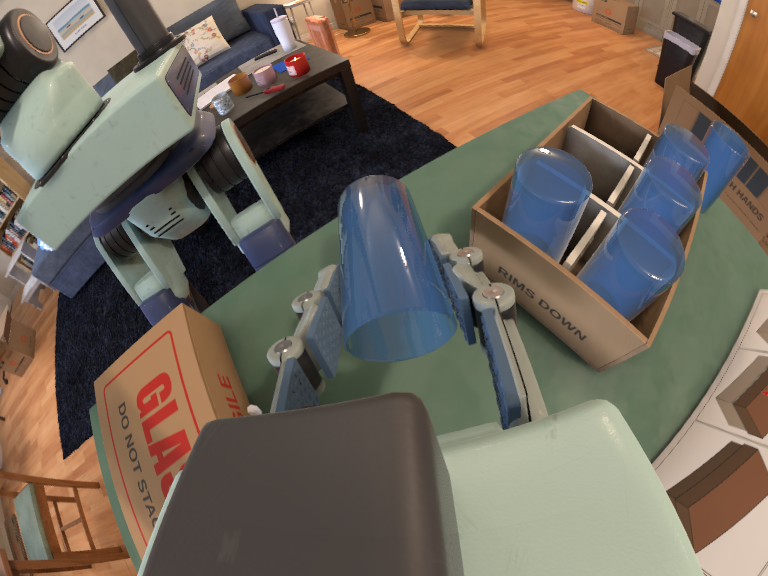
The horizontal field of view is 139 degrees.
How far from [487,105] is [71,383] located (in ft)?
10.214

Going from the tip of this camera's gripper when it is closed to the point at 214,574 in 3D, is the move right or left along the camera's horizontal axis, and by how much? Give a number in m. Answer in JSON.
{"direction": "left", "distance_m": 0.018}

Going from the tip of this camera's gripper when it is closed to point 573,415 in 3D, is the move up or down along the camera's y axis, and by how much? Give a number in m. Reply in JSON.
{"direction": "down", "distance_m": 0.023}

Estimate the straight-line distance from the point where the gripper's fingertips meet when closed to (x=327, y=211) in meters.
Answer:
1.268

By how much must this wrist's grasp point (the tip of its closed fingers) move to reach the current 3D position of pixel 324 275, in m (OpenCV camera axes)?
(-0.037, -0.005, 0.004)

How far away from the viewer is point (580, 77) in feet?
5.192

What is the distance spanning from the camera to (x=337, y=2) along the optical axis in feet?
7.328

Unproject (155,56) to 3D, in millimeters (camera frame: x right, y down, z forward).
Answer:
(-295, -298, 254)

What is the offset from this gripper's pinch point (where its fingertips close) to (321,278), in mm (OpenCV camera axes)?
(-38, -3, 4)

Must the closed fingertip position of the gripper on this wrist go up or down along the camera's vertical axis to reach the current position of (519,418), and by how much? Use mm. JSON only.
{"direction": "down", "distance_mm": 35}

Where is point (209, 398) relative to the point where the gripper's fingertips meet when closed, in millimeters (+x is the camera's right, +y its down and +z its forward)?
(-132, 84, 27)

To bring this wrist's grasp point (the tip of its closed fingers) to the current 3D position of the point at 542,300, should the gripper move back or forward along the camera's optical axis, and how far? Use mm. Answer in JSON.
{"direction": "forward", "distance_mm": 41}

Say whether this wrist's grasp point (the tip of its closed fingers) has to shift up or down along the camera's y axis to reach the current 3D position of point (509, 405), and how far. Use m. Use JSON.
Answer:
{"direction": "down", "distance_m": 0.031}

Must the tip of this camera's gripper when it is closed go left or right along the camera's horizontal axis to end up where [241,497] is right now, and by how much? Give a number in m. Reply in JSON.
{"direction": "left", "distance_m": 0.017}

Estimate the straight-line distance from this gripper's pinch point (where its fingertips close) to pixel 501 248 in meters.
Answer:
0.092

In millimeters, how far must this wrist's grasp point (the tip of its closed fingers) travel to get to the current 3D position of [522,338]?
132

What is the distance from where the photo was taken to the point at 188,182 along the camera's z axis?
0.429 metres

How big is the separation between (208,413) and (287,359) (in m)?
0.136

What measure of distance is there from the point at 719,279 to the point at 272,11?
8.745ft

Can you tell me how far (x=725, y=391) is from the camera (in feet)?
0.487
